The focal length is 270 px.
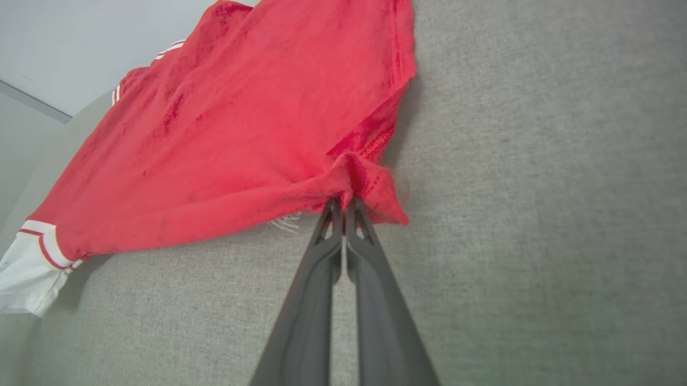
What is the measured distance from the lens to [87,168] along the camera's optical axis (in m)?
0.298

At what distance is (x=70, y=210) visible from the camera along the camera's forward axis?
27.3cm

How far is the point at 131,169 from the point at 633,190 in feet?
1.185

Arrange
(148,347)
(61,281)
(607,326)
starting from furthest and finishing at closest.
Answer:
(61,281) → (148,347) → (607,326)

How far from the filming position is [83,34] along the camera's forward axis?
543 millimetres

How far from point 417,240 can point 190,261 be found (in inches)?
6.00

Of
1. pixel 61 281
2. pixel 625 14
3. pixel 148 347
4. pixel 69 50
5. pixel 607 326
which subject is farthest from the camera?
pixel 69 50

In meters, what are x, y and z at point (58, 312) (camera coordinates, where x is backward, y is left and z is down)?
(-0.232, 0.266, 0.116)

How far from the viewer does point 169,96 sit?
27.9 centimetres

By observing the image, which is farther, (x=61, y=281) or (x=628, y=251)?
(x=61, y=281)

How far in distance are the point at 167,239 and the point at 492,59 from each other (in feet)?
0.799

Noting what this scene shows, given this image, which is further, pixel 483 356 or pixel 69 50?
pixel 69 50

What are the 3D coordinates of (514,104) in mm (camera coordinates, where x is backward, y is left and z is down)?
(-132, -89, -44)

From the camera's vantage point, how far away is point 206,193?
0.196m

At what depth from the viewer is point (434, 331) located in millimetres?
110

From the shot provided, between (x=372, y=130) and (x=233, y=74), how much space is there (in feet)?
0.526

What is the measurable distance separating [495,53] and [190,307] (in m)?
0.243

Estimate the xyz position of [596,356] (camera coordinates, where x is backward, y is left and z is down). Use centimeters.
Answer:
(-8.8, -9.2, 6.0)

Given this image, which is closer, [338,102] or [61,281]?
[338,102]

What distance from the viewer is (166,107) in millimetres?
267

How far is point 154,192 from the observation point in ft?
0.733

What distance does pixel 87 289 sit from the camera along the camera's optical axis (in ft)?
0.731

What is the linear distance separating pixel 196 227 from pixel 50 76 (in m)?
0.899
